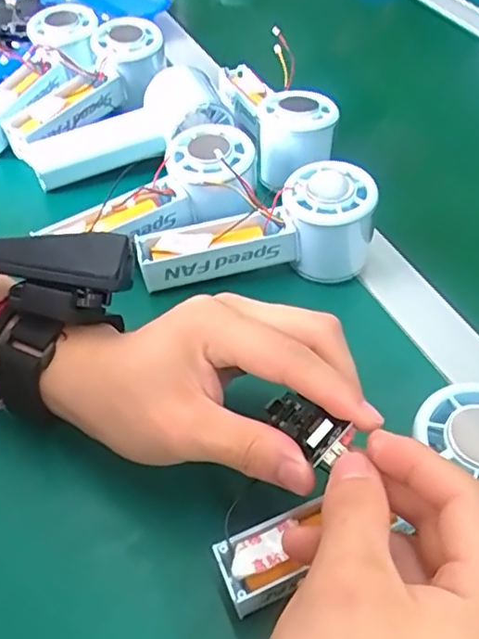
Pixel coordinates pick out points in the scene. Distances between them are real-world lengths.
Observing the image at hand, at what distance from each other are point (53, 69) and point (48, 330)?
0.30 m

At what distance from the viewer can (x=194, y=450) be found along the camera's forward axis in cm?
25.2

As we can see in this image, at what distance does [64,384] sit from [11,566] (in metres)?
0.09

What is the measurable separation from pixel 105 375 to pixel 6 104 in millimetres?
311

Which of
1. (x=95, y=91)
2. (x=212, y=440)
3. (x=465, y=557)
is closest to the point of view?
(x=465, y=557)

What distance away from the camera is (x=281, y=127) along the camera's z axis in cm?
43.2

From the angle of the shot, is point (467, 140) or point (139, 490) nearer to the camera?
point (139, 490)

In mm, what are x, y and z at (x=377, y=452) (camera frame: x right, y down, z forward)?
(52, 50, 229)

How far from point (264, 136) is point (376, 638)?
349mm

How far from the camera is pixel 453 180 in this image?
39.43 inches

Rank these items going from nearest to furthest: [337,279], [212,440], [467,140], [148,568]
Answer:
[212,440]
[148,568]
[337,279]
[467,140]

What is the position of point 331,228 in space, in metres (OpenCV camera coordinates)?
(0.055, -0.055, 0.364)

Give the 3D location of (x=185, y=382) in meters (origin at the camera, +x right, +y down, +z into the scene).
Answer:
(-0.022, 0.026, 0.255)

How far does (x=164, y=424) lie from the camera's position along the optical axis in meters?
0.25

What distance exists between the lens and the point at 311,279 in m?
0.40

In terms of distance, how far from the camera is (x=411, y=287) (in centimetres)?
40.2

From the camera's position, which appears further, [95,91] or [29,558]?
[95,91]

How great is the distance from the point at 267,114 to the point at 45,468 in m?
0.28

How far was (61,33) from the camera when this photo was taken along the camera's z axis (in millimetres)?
511

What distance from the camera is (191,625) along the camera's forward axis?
267 mm

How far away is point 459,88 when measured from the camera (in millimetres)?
838

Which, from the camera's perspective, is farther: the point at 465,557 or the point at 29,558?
the point at 29,558

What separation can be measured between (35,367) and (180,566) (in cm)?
11.4
